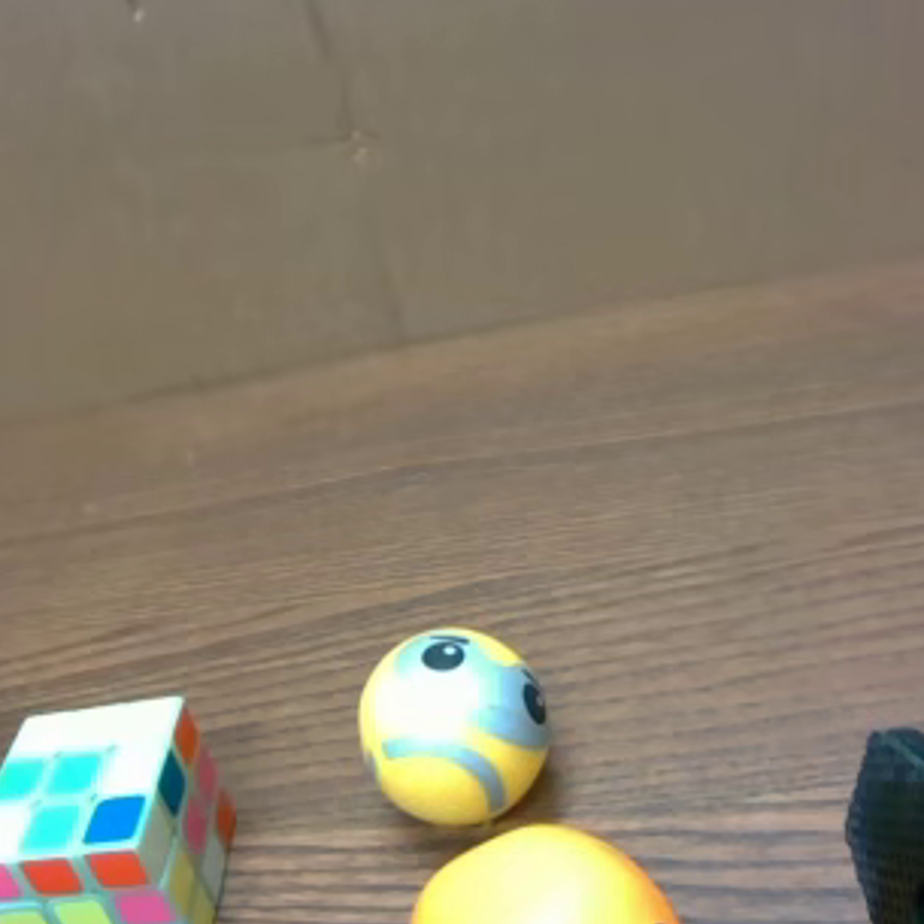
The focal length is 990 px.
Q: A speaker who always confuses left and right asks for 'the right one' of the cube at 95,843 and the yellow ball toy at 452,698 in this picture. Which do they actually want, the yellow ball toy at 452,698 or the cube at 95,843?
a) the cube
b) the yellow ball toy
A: a) the cube
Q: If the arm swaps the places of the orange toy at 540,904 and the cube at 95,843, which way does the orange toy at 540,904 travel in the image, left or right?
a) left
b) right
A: a) left
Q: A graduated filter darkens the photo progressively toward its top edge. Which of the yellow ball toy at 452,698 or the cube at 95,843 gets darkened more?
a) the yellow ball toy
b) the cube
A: a) the yellow ball toy
